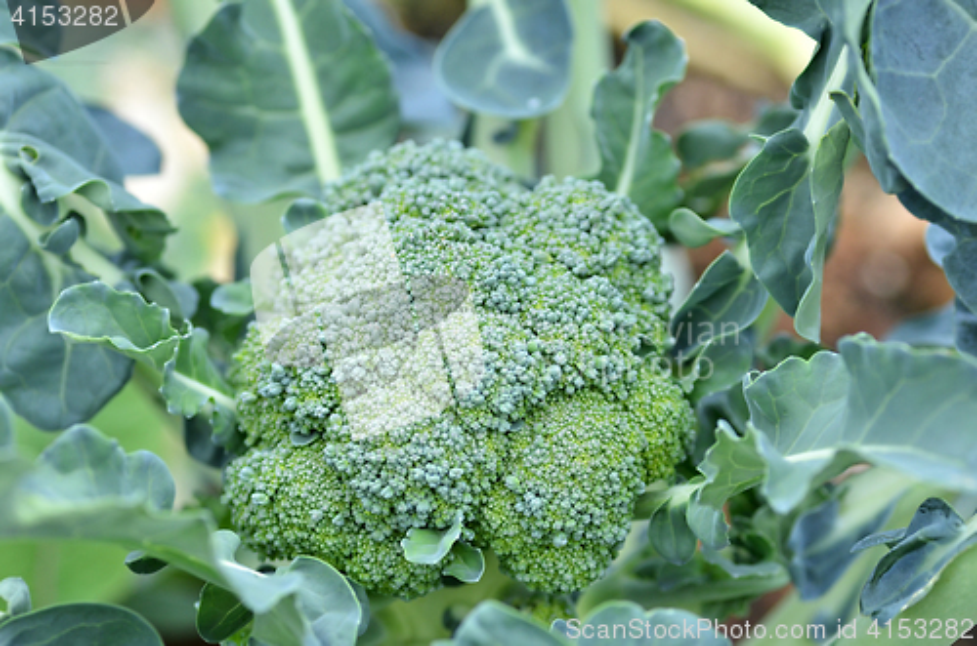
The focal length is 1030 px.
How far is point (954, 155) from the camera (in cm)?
27.8
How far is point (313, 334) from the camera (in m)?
0.304
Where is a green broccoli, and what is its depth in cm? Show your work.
Position in the image: (495, 404)
Edge pixels: (256, 549), (647, 225)
Size in pixels = sqrt((647 - 256)^2 + (549 - 225)^2) = 508 px
Physical size ≈ 15.0 cm
Distance from the camera = focal length * physical size / size in pixels = 1030 * 15.0 / 508 = 30.4 cm
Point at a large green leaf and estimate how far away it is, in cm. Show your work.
Position in the image: (632, 121)
Edge pixels: (641, 211), (643, 22)
Size in pixels = sqrt((643 - 641)^2 + (211 - 22)^2) = 189 px
Physical size ≈ 6.5 cm
Distance from the camera = focal length * physical size / size in pixels = 1030 * 6.5 / 189 = 35.4 cm
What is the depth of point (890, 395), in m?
0.246
